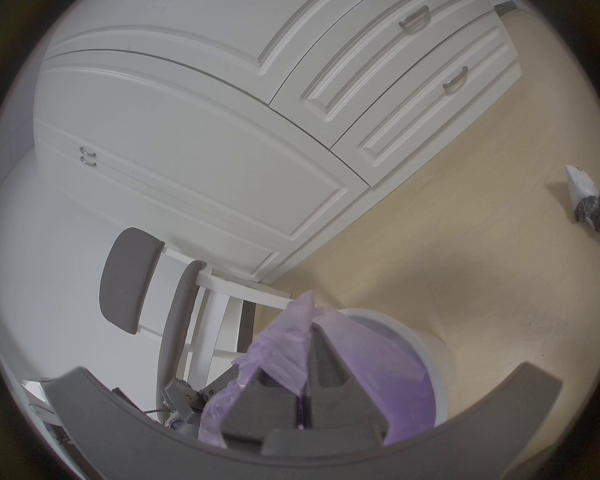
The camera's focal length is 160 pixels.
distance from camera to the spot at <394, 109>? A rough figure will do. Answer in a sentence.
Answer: I'd estimate 29 centimetres.
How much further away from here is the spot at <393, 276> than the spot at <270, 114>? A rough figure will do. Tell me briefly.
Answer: Roughly 7 centimetres farther from the camera.
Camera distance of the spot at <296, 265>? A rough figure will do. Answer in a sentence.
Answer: It's 82 centimetres away.
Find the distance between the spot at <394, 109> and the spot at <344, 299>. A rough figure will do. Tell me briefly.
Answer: Close to 55 centimetres.
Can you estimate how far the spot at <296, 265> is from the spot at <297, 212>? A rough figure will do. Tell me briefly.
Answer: Approximately 35 centimetres.
